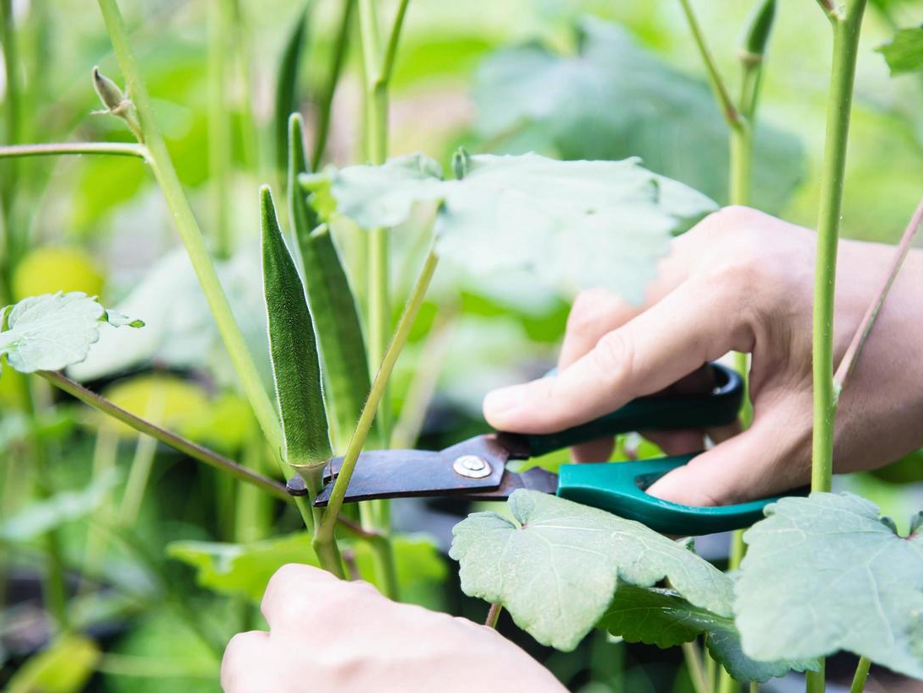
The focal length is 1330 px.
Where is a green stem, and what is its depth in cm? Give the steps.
Pixel: (367, 421)
Edges: (320, 560), (429, 255)
Apparent size = sqrt((429 - 320)^2 + (560 - 255)^2) = 324 px
Actual size: about 10.6 cm
Distance from the camera = focal length * actual size / apparent size = 1330 * 10.6 / 324 = 43.5 cm
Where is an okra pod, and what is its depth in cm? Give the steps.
Pixel: (329, 296)
Edges: (289, 118), (348, 437)
Apparent size = sqrt((348 - 289)^2 + (437 - 118)^2) = 324 px
Actual size: about 13.6 cm
Distance from the camera = focal length * actual size / apparent size = 1330 * 13.6 / 324 = 55.8 cm
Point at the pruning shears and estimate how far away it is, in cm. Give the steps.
Pixel: (570, 482)
Edges: (288, 485), (778, 497)
Apparent size = sqrt((778 - 288)^2 + (497 - 485)^2) = 490 px
Actual size: about 19.4 cm
Distance from the camera = focal length * actual size / apparent size = 1330 * 19.4 / 490 = 52.7 cm
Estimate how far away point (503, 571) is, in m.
0.427
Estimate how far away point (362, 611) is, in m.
0.430
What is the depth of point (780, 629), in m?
0.387
